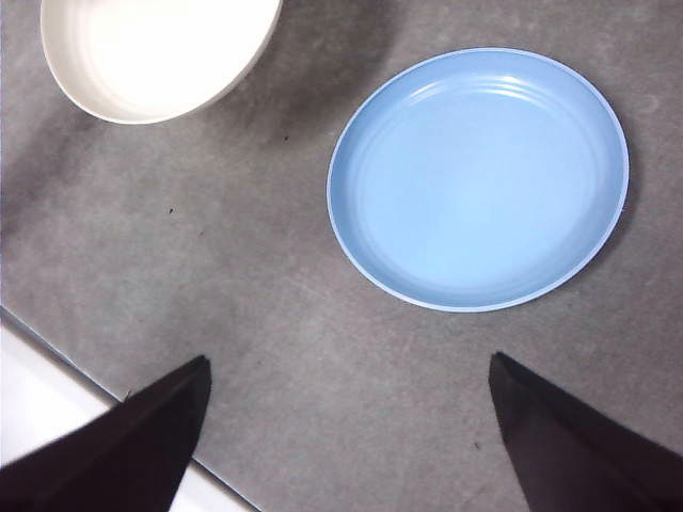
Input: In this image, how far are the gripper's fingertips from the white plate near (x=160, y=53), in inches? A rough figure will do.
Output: 14 in
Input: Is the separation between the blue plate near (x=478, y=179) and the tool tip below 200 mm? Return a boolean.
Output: false
